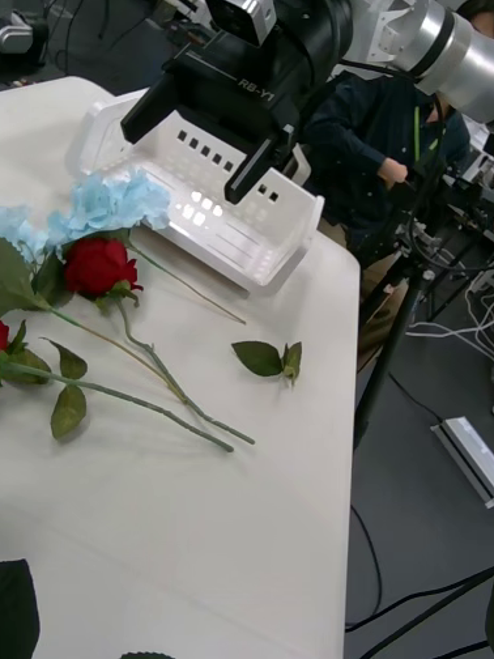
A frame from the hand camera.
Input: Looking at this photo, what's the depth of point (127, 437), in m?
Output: Roughly 0.502 meters
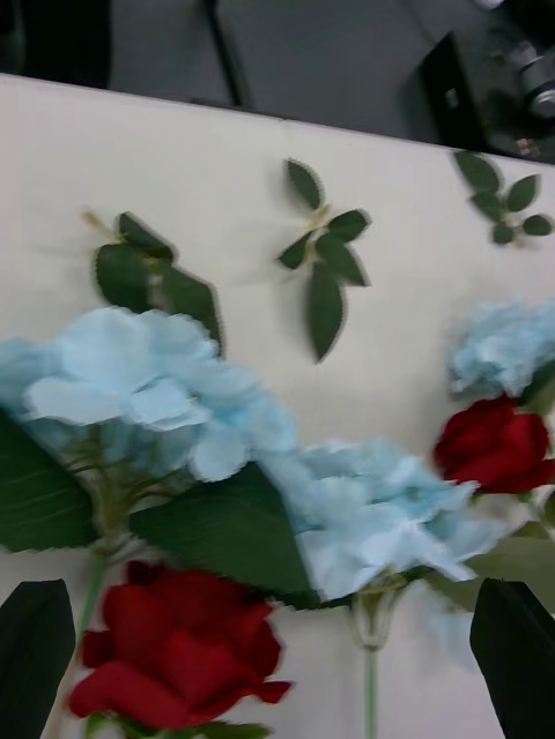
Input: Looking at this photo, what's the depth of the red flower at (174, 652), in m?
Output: Roughly 0.185 meters
